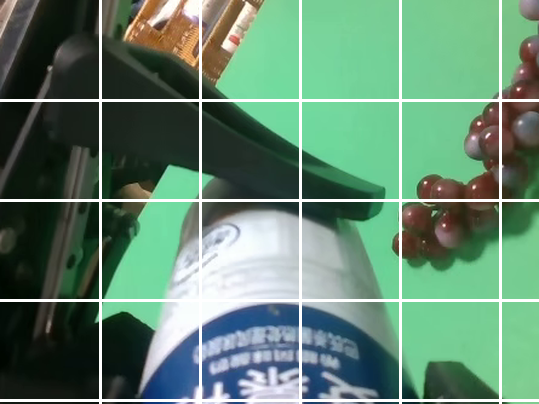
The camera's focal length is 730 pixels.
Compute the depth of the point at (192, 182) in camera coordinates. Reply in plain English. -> Looking through the camera, the point at (192, 182) is about 72.3 centimeters away.
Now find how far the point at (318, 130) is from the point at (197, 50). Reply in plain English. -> Straight-line distance, the point at (197, 50) to the point at (318, 130): 70.3 centimeters.
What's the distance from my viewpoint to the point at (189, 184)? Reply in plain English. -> In this image, the depth of the point at (189, 184) is roughly 72.4 centimeters.
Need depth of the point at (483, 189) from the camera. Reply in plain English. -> The point at (483, 189) appears at a camera distance of 39.7 centimeters.
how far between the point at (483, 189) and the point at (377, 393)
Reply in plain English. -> Measured in 3D, the distance from the point at (483, 189) to the point at (377, 393) is 31.8 centimeters.
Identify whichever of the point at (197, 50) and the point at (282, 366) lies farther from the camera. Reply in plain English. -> For the point at (197, 50) versus the point at (282, 366), the deeper object is the point at (197, 50).
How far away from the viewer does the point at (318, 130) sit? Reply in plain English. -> Seen from the camera, the point at (318, 130) lies at a depth of 58.5 centimeters.
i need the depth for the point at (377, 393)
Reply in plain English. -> From where the picture was taken, the point at (377, 393) is about 9.8 centimeters away.
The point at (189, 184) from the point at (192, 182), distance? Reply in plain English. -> The estimated distance from the point at (192, 182) to the point at (189, 184) is 0.4 centimeters.
